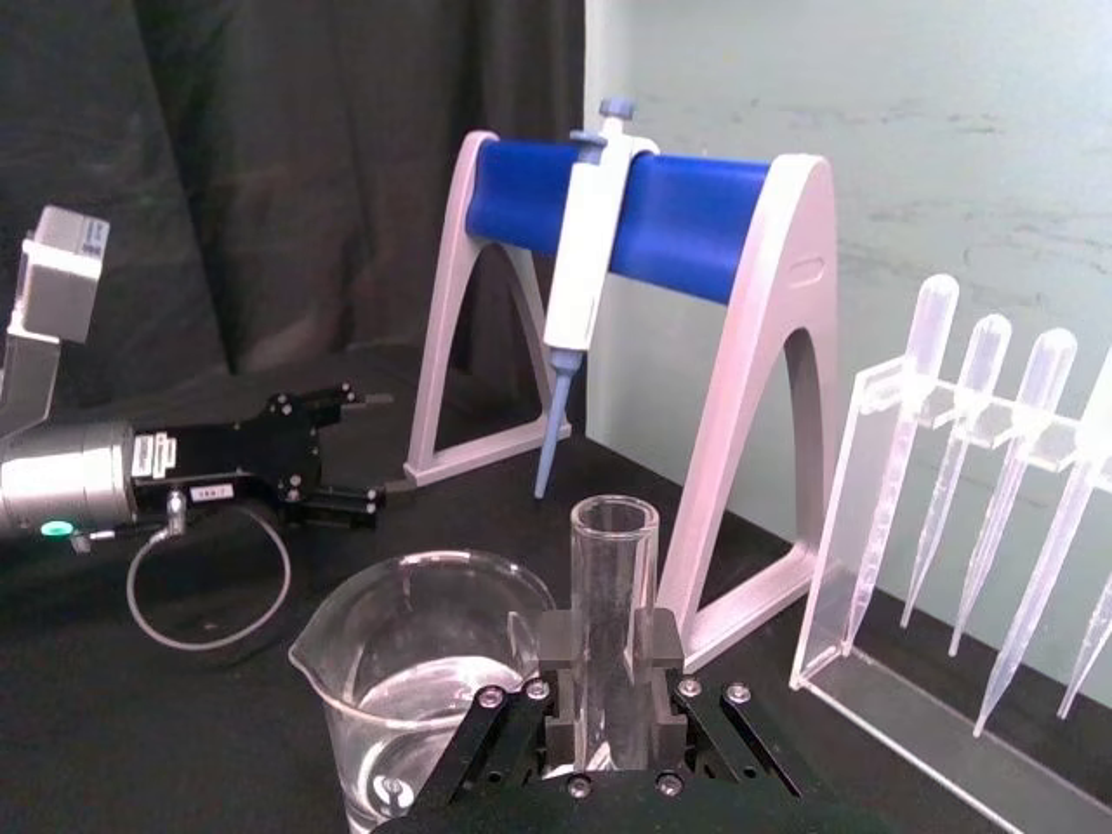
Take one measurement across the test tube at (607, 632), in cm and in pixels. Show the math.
Physical span ≈ 1.6 cm
Edges: (575, 632), (650, 632)
Span in pixels = 650 - 575 = 75 px
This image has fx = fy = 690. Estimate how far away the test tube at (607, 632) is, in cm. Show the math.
Depth = focal length * physical span / span in pixels = 690 * 1.6 / 75 = 14.7 cm
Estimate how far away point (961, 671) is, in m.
0.384
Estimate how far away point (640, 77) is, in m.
0.844
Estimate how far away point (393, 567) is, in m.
0.291
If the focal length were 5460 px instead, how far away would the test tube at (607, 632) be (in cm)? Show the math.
Depth = focal length * physical span / span in pixels = 5460 * 1.6 / 75 = 116.5 cm
